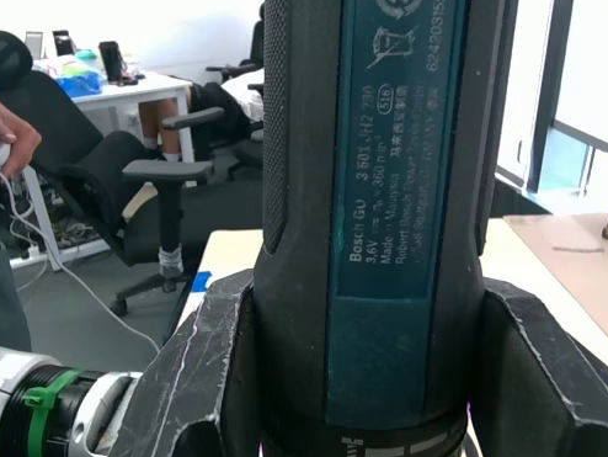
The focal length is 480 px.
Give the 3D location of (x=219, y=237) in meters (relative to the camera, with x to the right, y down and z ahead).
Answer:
(-0.109, 0.012, 0.643)

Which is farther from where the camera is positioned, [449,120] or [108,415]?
[108,415]

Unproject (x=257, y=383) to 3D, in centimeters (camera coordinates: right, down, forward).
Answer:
(-0.7, 2.6, 8.0)

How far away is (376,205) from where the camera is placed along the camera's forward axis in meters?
0.063

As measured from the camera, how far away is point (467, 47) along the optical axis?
5.9 centimetres

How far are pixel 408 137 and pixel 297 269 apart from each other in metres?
0.024

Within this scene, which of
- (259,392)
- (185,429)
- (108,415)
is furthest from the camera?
(108,415)

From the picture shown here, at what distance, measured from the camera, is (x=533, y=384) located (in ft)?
0.201

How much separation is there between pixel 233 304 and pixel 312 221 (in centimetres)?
1.9

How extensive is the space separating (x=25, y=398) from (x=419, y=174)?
0.263 metres

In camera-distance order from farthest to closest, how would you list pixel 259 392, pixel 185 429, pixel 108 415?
pixel 108 415 > pixel 259 392 > pixel 185 429

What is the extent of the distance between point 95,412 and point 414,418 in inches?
8.75

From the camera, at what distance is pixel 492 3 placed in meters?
0.059

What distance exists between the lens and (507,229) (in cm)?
60.4

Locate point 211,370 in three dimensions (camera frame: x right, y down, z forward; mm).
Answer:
(-12, 18, 62)

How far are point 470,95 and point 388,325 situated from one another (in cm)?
3.3

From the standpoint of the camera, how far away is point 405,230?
0.211ft

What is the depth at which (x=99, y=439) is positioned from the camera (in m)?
0.247

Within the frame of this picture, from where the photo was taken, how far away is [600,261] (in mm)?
524

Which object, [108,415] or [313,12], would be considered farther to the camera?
[108,415]

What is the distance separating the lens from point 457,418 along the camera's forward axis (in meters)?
0.078

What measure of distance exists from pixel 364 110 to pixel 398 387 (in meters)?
0.040

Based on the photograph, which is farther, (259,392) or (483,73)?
(259,392)
